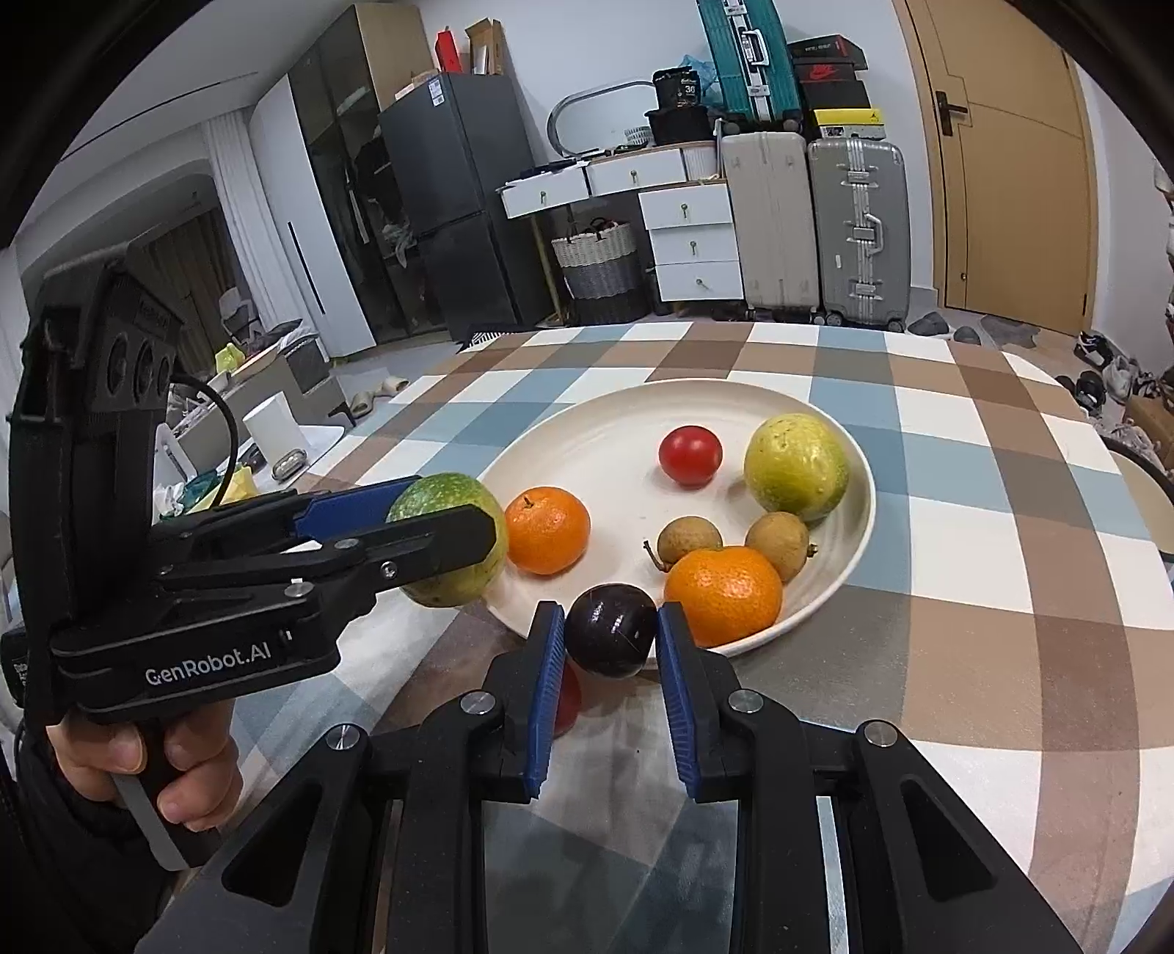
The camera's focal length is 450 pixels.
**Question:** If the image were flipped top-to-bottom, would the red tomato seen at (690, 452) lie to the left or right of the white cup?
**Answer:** right

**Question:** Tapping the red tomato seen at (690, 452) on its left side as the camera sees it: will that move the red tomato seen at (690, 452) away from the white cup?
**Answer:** yes

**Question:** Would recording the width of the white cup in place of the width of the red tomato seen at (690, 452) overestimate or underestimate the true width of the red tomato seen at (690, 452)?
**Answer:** overestimate

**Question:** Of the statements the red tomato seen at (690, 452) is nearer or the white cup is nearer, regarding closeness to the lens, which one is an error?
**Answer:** the white cup is nearer

